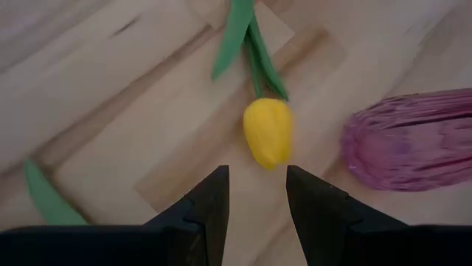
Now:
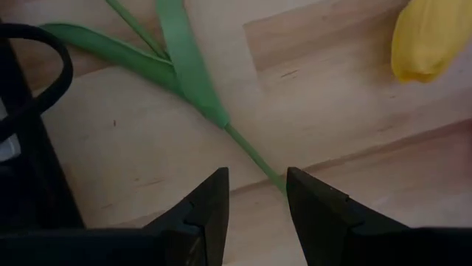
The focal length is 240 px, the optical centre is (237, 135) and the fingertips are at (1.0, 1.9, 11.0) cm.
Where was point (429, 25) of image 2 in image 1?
[261, 133]
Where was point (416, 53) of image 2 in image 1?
[265, 152]
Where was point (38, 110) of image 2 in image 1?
out of view
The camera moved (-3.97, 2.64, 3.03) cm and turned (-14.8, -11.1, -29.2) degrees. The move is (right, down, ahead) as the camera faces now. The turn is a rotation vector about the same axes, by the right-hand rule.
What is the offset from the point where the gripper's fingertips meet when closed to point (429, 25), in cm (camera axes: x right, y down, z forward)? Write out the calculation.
Same point in image 1: (261, 133)
Lens distortion: small
Without the rotation = (261, 133) rotated by (14.8, 11.1, 29.2) degrees = (323, 96)
Disparity in x = 323 - 429 = -106 px
Pixels from centre = 323 - 237 = 86 px
Depth = (focal length * move right - pixels from centre * move ahead) / disparity = (240 * (-3.97) - 86 * 3.03) / (-106) = (-952.8 - 260.58) / (-106) = -1213.38 / (-106) = 11.4 cm
Right of the camera: about 9.3 cm
Down from the camera: about -5.3 cm
Offset = (right, down, depth) - fingertips = (9.3, -5.3, 11.4) - (1.0, 1.9, 11.0) = (8.3, -7.2, 0.4) cm
Would the fingertips close on that exact spot? no
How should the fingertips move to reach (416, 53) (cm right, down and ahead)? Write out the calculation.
Same point in image 1: (265, 152)
Lens distortion: small
Without the rotation = (265, 152) rotated by (14.8, 11.1, 29.2) degrees = (316, 116)
Disparity in x = 316 - 416 = -100 px
Pixels from centre = 316 - 237 = 79 px
Depth = (focal length * move right - pixels from centre * move ahead) / disparity = (240 * (-3.97) - 79 * 3.03) / (-100) = (-952.8 - 239.37) / (-100) = -1192.17 / (-100) = 11.9 cm
Right of the camera = (x - centre x) * depth / focal length = (416 - 237) * 11.9 / 240 = 8.9 cm
Down from the camera = (y - centre y) * depth / focal length = (53 - 135) * 11.9 / 240 = -4.1 cm
Offset = (right, down, depth) - fingertips = (8.9, -4.1, 11.9) - (1.0, 1.9, 11.0) = (7.9, -6.0, 0.9) cm
Would the fingertips close on that exact spot? no
